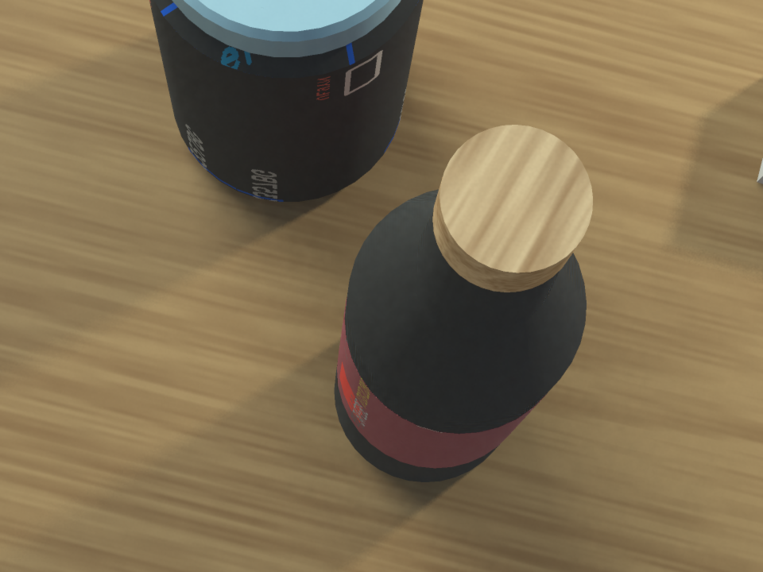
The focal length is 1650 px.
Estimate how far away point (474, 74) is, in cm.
57.1
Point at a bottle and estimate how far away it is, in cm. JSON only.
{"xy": [465, 307], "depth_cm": 35.3}
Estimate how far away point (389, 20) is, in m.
0.44
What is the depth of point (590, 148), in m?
0.57
